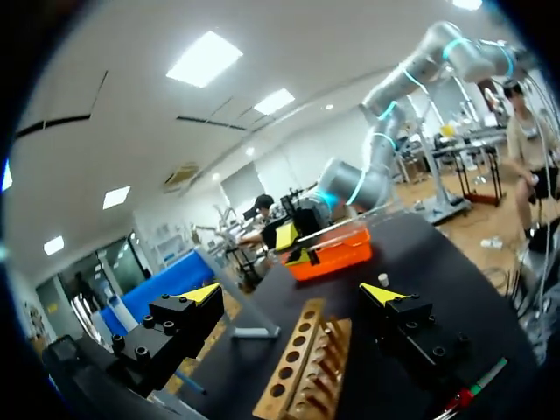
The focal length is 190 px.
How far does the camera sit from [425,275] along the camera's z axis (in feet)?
1.044

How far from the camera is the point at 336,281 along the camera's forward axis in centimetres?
50.4

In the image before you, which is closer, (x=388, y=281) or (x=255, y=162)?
(x=388, y=281)

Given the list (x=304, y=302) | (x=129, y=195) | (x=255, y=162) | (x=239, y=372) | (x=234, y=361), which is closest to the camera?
(x=239, y=372)

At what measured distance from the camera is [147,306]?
0.713ft

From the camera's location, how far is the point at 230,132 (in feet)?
10.586

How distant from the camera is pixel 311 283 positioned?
563 mm

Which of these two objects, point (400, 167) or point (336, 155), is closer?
point (400, 167)

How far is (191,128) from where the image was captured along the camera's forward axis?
2318mm

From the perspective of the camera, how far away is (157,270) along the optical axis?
3.719 meters

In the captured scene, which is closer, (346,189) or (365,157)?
(346,189)

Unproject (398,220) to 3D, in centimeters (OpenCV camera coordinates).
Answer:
(43.9, 0.7, 65.8)

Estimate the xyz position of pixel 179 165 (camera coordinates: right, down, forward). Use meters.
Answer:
(-2.290, -1.119, 3.292)

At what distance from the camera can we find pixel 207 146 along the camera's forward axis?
326.2cm

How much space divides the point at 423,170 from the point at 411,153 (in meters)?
0.683

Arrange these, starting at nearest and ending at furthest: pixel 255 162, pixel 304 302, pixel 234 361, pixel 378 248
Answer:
pixel 234 361 → pixel 304 302 → pixel 378 248 → pixel 255 162

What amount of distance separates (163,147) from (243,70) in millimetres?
1716

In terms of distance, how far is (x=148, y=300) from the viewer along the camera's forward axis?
22.6 cm

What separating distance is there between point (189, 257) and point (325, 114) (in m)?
4.976

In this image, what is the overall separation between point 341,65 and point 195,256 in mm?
3410

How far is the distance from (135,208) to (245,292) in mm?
3693

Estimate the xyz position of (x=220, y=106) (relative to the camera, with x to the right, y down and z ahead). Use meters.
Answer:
(-1.003, -1.636, 2.197)

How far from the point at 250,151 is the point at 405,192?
155.74 inches
